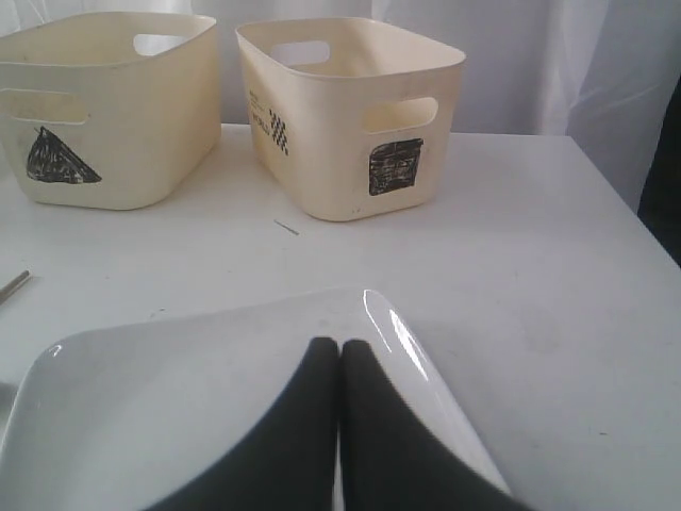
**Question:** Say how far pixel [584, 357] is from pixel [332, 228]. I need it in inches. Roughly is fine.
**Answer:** Roughly 10 inches.

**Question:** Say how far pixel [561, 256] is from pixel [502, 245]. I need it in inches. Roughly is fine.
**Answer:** Roughly 2 inches.

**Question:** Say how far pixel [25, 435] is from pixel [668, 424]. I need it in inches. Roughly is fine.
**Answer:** Roughly 15 inches.

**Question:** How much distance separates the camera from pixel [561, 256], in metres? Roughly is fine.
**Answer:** Depth: 0.49 metres.

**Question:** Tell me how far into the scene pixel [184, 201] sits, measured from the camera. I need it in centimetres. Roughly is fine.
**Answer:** Looks like 57 centimetres.

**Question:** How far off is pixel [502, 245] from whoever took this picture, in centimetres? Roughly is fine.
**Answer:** Estimated at 50 centimetres.

